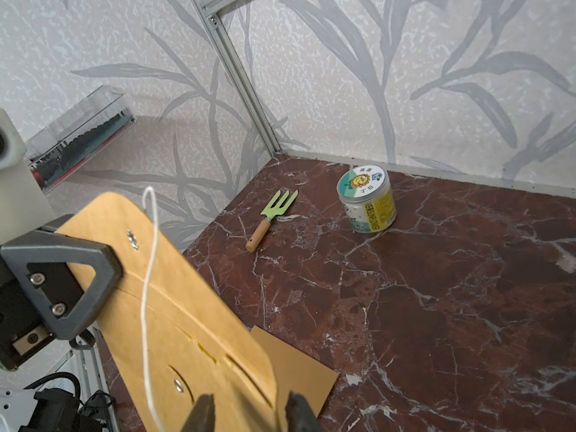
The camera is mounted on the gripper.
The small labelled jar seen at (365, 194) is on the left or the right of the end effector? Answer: Right
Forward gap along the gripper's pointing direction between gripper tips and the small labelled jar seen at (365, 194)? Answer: 0.396 m
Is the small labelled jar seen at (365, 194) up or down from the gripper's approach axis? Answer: Down
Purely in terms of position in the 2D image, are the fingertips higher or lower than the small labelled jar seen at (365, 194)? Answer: Lower
